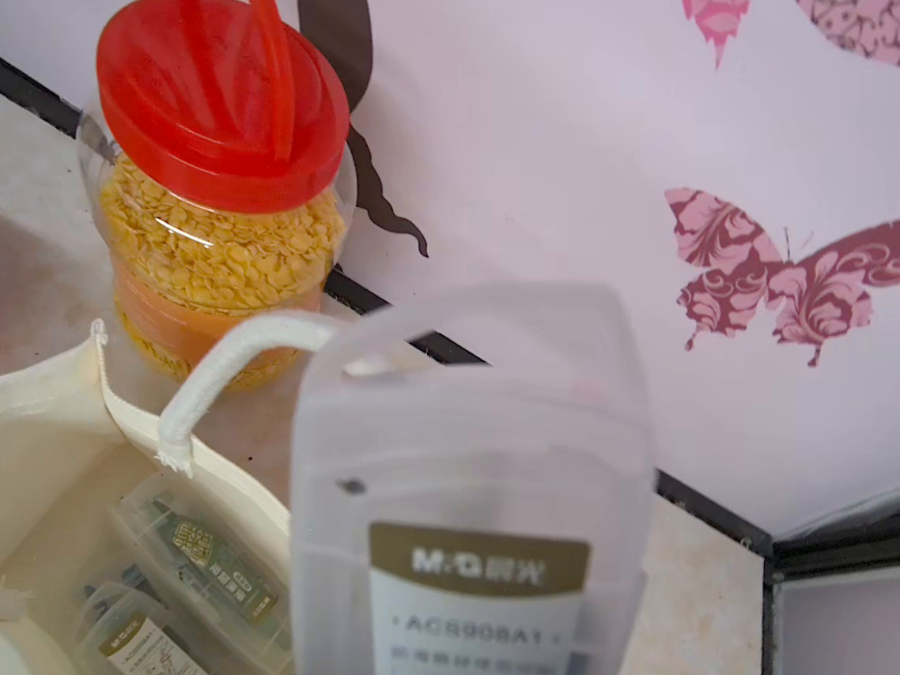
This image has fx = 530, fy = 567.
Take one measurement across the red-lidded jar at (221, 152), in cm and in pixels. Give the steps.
Actual span ≈ 13.6 cm
Edge pixels: (87, 187), (349, 120)
Span in pixels = sqrt((349 - 87)^2 + (187 - 120)^2) = 270 px
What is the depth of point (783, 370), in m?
0.44
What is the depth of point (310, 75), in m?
0.26
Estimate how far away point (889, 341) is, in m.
0.39
